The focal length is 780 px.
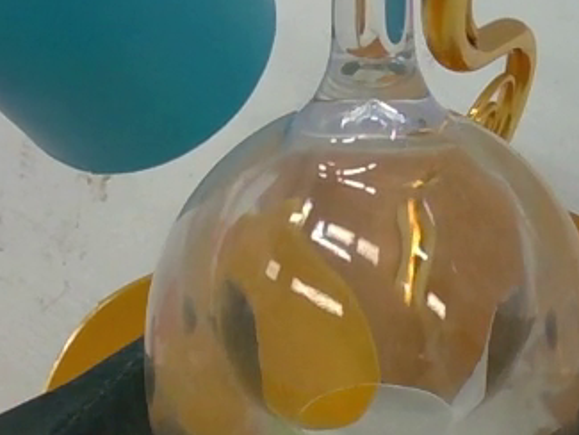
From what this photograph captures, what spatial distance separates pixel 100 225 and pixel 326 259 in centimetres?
32.8

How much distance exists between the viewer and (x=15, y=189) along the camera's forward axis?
417 mm

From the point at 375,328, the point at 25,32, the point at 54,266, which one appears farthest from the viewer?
the point at 54,266

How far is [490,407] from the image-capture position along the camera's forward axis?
0.290 ft

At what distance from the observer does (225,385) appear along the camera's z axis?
9.5 cm

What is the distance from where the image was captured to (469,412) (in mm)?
88

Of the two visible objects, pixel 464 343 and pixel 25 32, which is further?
pixel 25 32

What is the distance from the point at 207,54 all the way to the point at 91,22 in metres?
0.032

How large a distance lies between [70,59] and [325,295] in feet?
0.374

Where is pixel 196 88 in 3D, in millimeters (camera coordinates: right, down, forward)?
(-22, -32, 200)

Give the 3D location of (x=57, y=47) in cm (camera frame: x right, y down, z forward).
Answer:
(-4.9, -3.6, 17.6)

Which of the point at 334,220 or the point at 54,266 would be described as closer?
the point at 334,220

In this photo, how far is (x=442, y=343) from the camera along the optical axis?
0.283 ft

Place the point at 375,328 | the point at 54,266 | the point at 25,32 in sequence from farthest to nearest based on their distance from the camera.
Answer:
the point at 54,266 → the point at 25,32 → the point at 375,328

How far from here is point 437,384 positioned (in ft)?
0.284

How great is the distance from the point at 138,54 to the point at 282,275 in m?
0.109

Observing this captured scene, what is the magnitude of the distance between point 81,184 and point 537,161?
0.772 ft

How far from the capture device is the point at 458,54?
0.173m

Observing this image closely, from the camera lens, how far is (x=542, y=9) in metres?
0.433

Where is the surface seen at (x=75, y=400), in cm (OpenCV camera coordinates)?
(-2.9, 2.5, 10.9)

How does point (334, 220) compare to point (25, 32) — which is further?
point (25, 32)

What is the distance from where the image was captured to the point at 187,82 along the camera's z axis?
0.649ft
